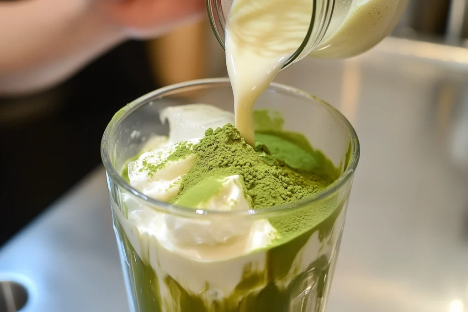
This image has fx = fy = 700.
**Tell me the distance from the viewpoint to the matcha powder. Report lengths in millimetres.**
~233 mm

